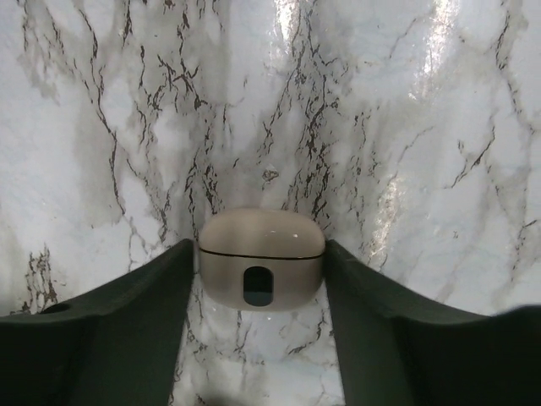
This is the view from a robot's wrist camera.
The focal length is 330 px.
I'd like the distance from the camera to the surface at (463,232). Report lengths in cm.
14.7
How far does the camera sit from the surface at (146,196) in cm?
15.2
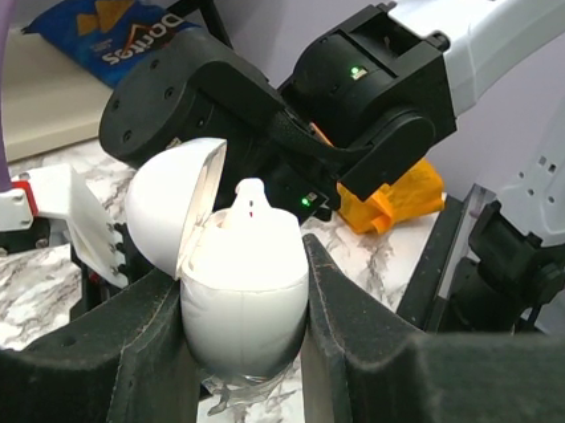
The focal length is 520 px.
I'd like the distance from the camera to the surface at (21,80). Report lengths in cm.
63.3
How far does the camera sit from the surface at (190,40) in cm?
22.5
